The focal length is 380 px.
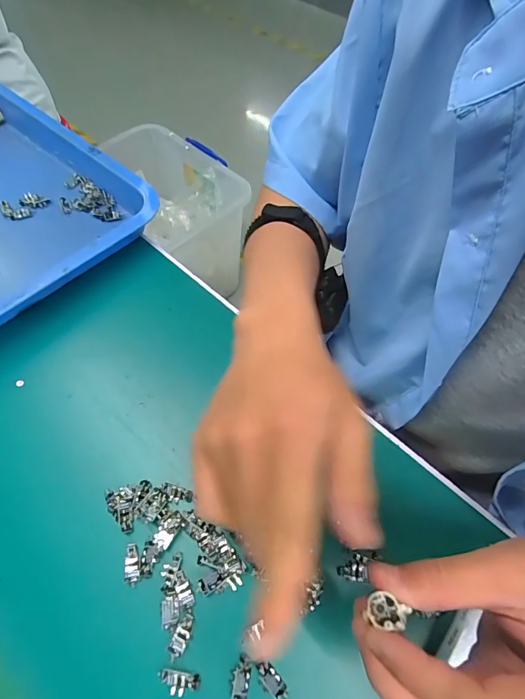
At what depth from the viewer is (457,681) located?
131 millimetres

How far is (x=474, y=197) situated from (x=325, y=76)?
8.19 inches

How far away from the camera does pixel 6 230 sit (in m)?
0.439

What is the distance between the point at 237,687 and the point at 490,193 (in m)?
0.329

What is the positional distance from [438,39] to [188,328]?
12.96 inches

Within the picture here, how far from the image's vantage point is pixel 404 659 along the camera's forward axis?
5.59 inches

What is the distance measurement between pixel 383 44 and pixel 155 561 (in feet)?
1.220

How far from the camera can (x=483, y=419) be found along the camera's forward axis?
260 mm

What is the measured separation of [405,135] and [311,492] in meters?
0.209

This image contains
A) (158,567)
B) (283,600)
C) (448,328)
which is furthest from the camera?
(158,567)

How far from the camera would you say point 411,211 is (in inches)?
9.68

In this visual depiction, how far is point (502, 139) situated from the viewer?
0.182 metres

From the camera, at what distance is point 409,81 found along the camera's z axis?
8.11 inches

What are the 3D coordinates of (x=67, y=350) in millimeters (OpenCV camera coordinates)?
(-197, 1, 382)

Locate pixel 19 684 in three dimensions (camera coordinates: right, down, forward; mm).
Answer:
(-156, 215, 236)

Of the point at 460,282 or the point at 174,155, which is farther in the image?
the point at 174,155

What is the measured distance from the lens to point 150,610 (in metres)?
0.255

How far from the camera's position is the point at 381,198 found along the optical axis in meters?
0.249

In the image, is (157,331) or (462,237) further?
(157,331)

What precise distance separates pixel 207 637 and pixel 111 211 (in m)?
0.441

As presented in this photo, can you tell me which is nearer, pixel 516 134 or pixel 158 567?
pixel 516 134

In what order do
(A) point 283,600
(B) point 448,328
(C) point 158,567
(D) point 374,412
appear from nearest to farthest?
1. (A) point 283,600
2. (B) point 448,328
3. (C) point 158,567
4. (D) point 374,412

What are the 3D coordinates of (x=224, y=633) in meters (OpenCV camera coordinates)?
(-0.026, 0.194, 0.251)
